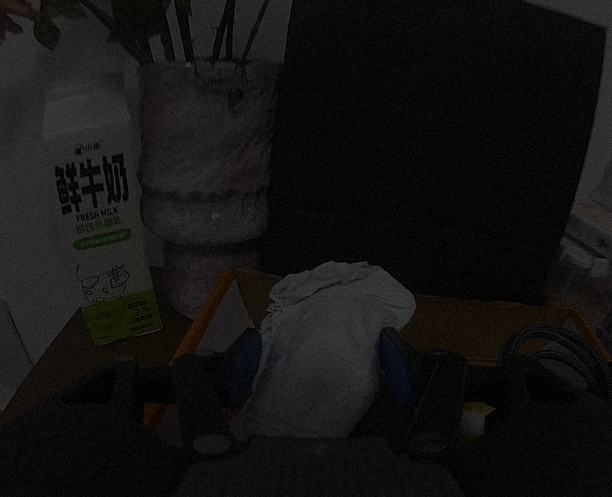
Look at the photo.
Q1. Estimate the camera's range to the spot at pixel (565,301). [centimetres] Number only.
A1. 29.2

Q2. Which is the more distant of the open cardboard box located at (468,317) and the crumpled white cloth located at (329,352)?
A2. open cardboard box

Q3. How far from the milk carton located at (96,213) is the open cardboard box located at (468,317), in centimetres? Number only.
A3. 31.8

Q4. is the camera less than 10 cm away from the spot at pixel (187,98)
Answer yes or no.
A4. No.

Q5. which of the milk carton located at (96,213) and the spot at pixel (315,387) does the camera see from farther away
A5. milk carton located at (96,213)

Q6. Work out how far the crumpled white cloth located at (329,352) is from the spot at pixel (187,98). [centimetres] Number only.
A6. 20.1

